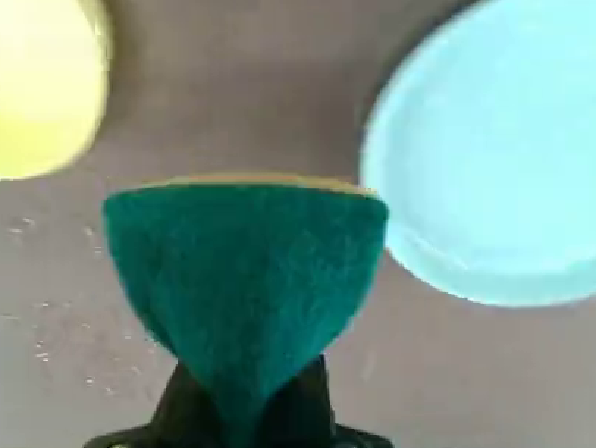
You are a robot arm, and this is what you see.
Looking at this photo, what's the depth of the point at (215, 150) in centimetres?
The distance from the camera to the point at (215, 150) is 30.3 centimeters.

Give the depth of the point at (348, 78) relative to the camera. Use centimetres.
In camera coordinates, the point at (348, 78) has a depth of 27.5 centimeters.

Would you say the sponge located at (247, 272) sits under 7 centimeters away from the camera?
No.

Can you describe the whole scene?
A gripper at the bottom of the view is pinching a sponge with a dark green face. A pale blue-green plate is on the right, and part of a yellow dish shows at the upper left. There are a few small wet-looking spots on the surface to the left.

How far back from the lens is the point at (323, 271) in centimetres?
Looking through the camera, the point at (323, 271) is about 12.3 centimeters away.

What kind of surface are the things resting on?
They are on a plain, greyish-brown surface.

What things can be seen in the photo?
A sponge, a plate, a yellow dish and gripper jaws

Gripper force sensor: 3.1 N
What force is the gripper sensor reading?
3.1 N

